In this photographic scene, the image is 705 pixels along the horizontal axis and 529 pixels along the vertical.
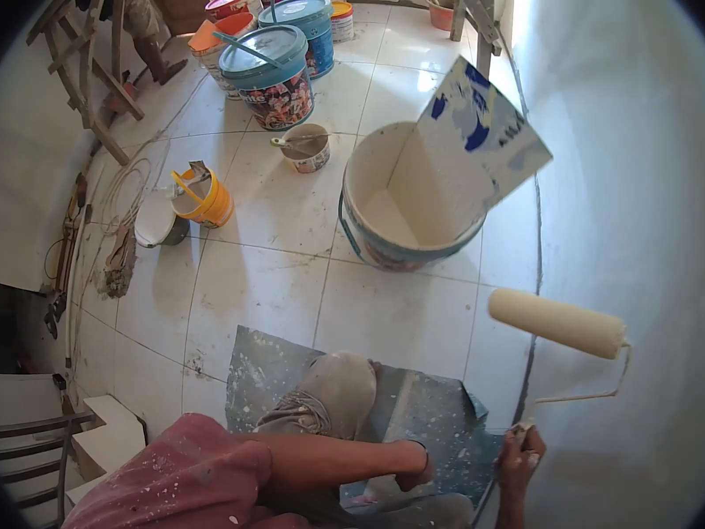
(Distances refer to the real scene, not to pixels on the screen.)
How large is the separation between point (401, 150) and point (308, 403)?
0.61m

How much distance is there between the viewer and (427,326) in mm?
834

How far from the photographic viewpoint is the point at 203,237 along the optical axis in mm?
960

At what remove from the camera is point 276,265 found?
900 mm

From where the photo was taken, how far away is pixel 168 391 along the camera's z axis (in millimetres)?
873

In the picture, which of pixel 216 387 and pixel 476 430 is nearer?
pixel 476 430

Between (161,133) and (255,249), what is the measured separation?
1.09 meters

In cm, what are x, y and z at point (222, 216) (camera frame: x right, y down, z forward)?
(-48.1, -17.7, 91.0)

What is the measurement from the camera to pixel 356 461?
0.947ft

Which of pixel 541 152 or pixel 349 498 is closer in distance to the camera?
pixel 541 152

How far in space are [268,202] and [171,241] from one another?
459mm

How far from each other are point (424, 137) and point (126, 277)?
4.577 ft

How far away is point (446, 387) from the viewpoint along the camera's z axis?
0.78 metres

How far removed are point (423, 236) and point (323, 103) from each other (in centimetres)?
78.9

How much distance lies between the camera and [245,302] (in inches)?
35.13

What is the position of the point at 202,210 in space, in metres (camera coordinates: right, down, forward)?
(-0.505, -0.185, 0.801)

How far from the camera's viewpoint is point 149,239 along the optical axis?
81.1cm

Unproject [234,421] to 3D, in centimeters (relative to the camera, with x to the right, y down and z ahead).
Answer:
(-43.9, 56.7, 80.3)

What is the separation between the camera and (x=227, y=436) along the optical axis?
210 mm

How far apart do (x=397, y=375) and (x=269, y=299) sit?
0.49 m
